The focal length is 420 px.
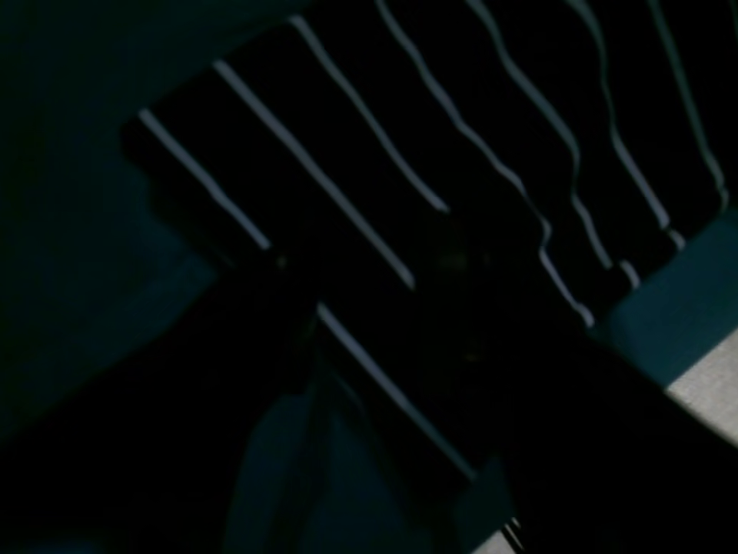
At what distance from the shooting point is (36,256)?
15.3 centimetres

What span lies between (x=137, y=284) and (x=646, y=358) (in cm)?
21.3

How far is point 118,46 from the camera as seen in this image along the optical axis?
0.156m

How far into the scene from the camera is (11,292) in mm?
152

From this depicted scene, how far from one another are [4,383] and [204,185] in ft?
0.328

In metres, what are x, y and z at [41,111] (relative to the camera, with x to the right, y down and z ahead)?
(-0.118, -0.059, 0.153)

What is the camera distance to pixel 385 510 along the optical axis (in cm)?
16.8

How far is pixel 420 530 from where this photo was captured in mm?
169

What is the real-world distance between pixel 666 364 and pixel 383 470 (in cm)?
13.5

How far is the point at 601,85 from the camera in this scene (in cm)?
17.5

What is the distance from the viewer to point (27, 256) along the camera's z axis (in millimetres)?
152

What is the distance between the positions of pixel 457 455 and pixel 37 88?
0.209m

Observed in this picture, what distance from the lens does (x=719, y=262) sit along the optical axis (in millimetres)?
186

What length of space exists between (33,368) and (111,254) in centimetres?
4.9

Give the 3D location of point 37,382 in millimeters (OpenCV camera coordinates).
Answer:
(-119, 38, 152)

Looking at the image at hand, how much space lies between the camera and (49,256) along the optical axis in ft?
0.503

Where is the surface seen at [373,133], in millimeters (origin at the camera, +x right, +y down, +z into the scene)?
(2, -55, 160)

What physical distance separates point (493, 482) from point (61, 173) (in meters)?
0.205
